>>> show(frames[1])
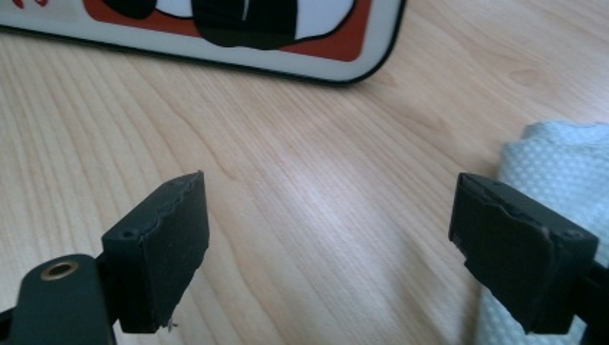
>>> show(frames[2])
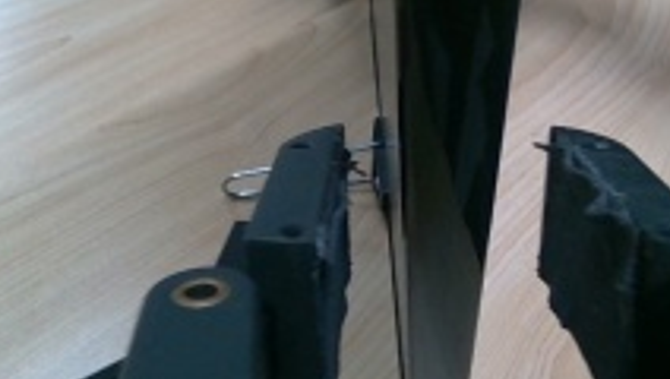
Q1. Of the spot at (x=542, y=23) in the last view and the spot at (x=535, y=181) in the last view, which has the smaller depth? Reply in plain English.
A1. Looking at the spot at (x=542, y=23) in the last view and the spot at (x=535, y=181) in the last view, the camera sits closer to the spot at (x=535, y=181) in the last view.

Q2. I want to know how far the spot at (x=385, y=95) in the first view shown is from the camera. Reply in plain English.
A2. The photo places the spot at (x=385, y=95) in the first view shown at a depth of 0.158 m.

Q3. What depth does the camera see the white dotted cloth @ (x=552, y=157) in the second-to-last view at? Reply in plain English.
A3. Seen from the camera, the white dotted cloth @ (x=552, y=157) in the second-to-last view lies at a depth of 0.115 m.

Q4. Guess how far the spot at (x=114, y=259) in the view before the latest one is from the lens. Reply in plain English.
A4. As far as I can tell, the spot at (x=114, y=259) in the view before the latest one is 0.062 m from the camera.

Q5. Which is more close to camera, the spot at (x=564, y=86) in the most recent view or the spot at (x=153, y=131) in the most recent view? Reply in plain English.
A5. Of the spot at (x=564, y=86) in the most recent view and the spot at (x=153, y=131) in the most recent view, the one in front from the camera's view is the spot at (x=153, y=131) in the most recent view.

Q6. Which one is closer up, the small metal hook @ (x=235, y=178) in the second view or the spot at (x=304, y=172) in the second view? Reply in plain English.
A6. In the depth comparison of the small metal hook @ (x=235, y=178) in the second view and the spot at (x=304, y=172) in the second view, the closer one is the spot at (x=304, y=172) in the second view.

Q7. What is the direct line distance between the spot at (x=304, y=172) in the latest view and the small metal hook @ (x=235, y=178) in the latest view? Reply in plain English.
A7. As the crow flies, the spot at (x=304, y=172) in the latest view to the small metal hook @ (x=235, y=178) in the latest view is 0.224 m.

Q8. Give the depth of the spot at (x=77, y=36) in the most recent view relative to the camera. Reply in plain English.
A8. The spot at (x=77, y=36) in the most recent view is at a depth of 0.345 m.

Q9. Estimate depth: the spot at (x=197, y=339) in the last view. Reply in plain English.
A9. Measured from the camera, the spot at (x=197, y=339) in the last view is 0.065 m away.

